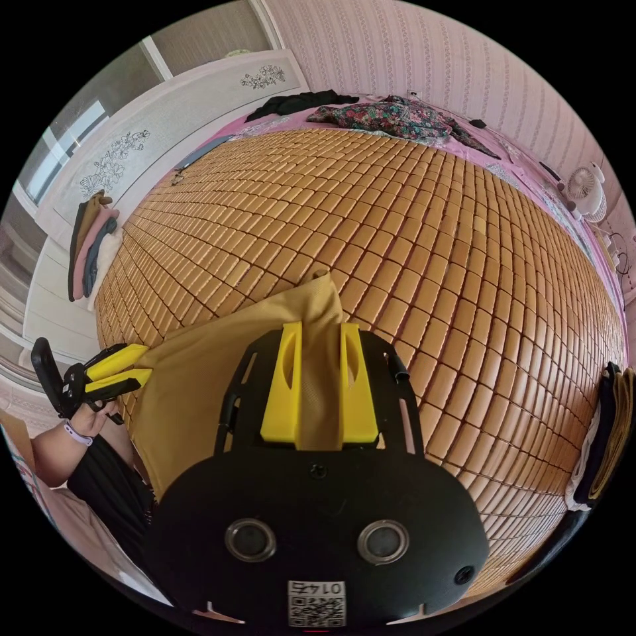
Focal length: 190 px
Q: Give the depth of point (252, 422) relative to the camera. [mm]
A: Along the camera's viewing axis, point (252, 422) is 62 mm out.
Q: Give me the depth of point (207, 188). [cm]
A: Seen from the camera, point (207, 188) lies at a depth of 29.6 cm.
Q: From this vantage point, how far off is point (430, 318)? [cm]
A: The distance between the lens and point (430, 318) is 14.3 cm.
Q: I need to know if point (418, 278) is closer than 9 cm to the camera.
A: Nope
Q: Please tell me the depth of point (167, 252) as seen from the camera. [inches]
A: The camera is separated from point (167, 252) by 9.4 in.
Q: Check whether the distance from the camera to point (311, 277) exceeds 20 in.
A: Nope
